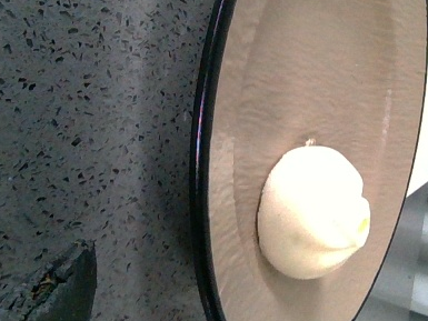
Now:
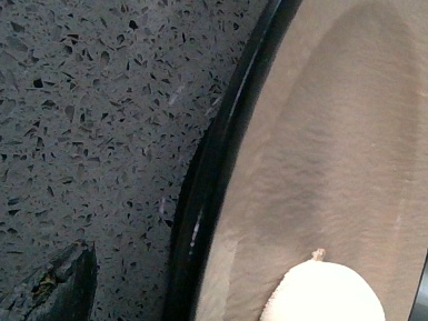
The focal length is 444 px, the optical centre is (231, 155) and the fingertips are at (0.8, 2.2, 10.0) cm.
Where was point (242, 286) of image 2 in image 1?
[247, 161]
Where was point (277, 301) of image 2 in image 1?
[276, 170]
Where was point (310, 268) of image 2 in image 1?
[301, 148]
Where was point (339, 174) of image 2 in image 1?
[325, 84]
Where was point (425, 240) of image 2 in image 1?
[410, 152]
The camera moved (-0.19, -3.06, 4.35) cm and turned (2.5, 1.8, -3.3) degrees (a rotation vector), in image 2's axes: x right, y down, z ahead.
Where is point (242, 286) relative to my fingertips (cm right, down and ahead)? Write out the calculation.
Match in image 1: (247, 161)
Lens distortion: small
With the camera's turn undone = (247, 161) rotated by (-2.5, -1.8, 3.3) degrees = (232, 181)
Parallax in y = 181 - 286 = -105 px
Pixels from centre = 181 - 155 = 26 px
Depth = (focal length × move down - pixels from centre × move ahead) / parallax = (444 × (-3.06) - 26 × 4.35) / (-105) = (-1358.64 - 113.1) / (-105) = -1471.74 / (-105) = 14.0 cm
Right of the camera = (x - centre x) × depth / focal length = (242 - 231) × 14.0 / 444 = 0.3 cm
Down from the camera = (y - centre y) × depth / focal length = (286 - 155) × 14.0 / 444 = 4.1 cm
From the fingertips = (right, down, depth) - fingertips = (0.3, 4.1, 14.0) - (0.8, 2.2, 10.0) = (-0.5, 1.9, 4.0) cm
Would closing now pinch that exact spot? no
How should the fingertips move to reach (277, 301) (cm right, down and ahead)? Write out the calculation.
Match in image 1: (276, 170)
Lens distortion: small
With the camera's turn undone = (276, 170) rotated by (-2.5, -1.8, 3.3) degrees = (261, 192)
Parallax in y = 192 - 301 = -109 px
Pixels from centre = 192 - 155 = 37 px
Depth = (focal length × move down - pixels from centre × move ahead) / parallax = (444 × (-3.06) - 37 × 4.35) / (-109) = (-1358.64 - 160.95) / (-109) = -1519.59 / (-109) = 13.9 cm
Right of the camera = (x - centre x) × depth / focal length = (277 - 231) × 13.9 / 444 = 1.4 cm
Down from the camera = (y - centre y) × depth / focal length = (301 - 155) × 13.9 / 444 = 4.6 cm
From the fingertips = (right, down, depth) - fingertips = (1.4, 4.6, 13.9) - (0.8, 2.2, 10.0) = (0.6, 2.4, 3.9) cm
Would closing now pinch that exact spot? no
